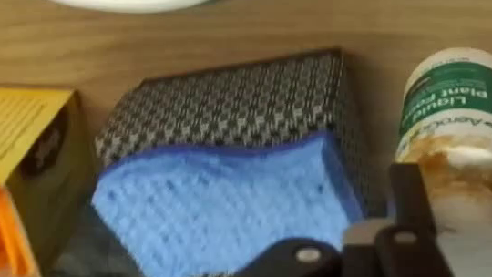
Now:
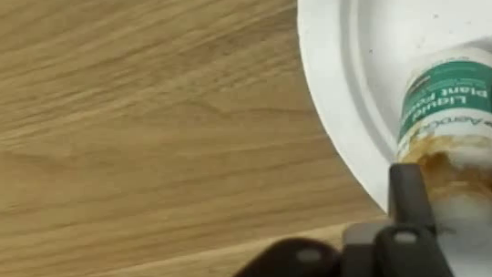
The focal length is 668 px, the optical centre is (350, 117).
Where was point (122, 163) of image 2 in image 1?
out of view
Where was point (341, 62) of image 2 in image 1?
out of view
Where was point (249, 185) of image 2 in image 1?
out of view
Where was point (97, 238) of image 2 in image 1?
out of view
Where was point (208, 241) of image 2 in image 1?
out of view
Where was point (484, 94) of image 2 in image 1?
moved
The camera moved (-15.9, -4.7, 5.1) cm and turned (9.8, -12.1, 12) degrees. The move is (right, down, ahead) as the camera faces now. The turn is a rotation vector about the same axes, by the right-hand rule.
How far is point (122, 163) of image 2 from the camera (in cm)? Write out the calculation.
Same point in image 1: out of view, so can't triangulate
Estimated depth ≈ 31.8 cm
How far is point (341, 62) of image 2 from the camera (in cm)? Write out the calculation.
Same point in image 1: out of view, so can't triangulate
Estimated depth ≈ 25.5 cm
